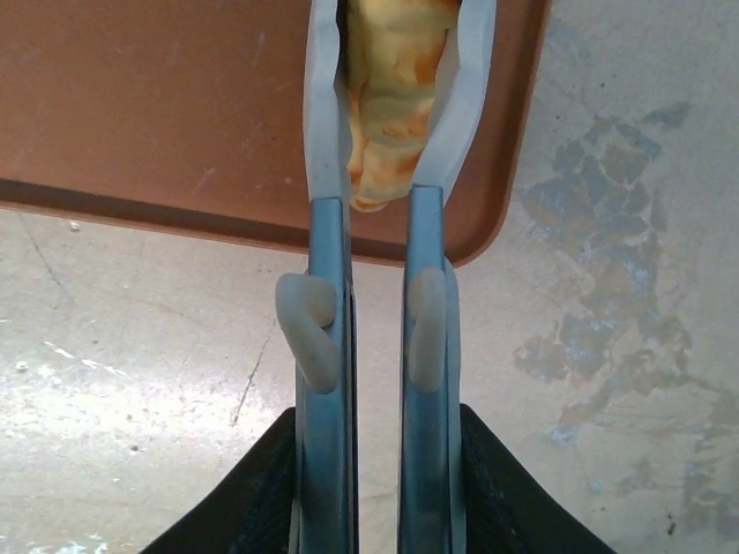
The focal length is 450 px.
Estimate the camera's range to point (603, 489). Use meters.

about 0.279 m

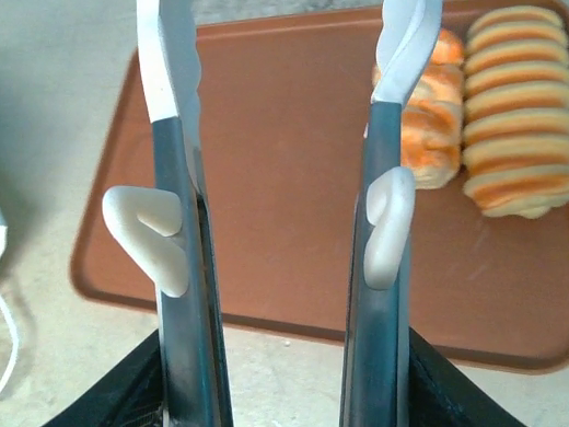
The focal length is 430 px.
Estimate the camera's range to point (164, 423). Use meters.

about 0.077 m

